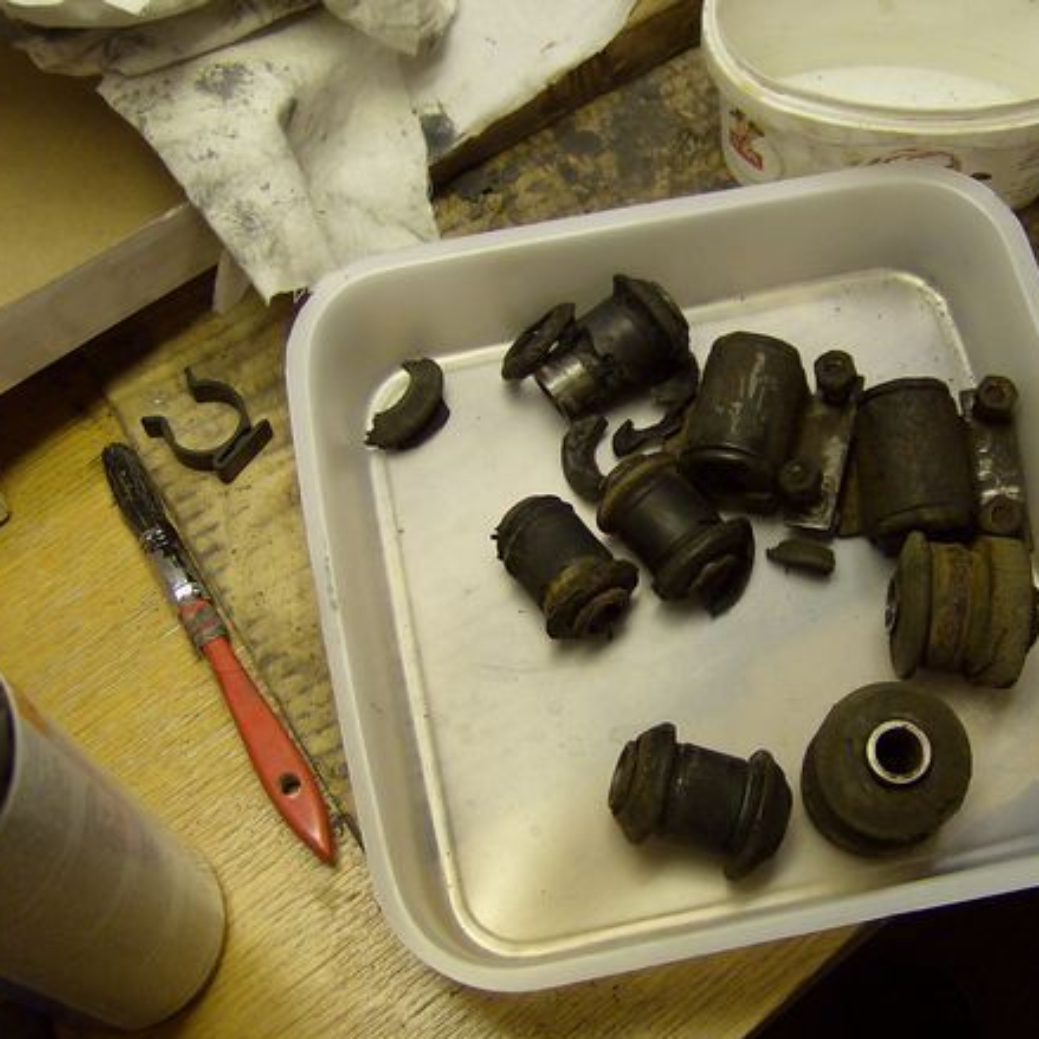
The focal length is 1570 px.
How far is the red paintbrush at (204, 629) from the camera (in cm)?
59.2
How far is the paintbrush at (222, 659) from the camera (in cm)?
59.2
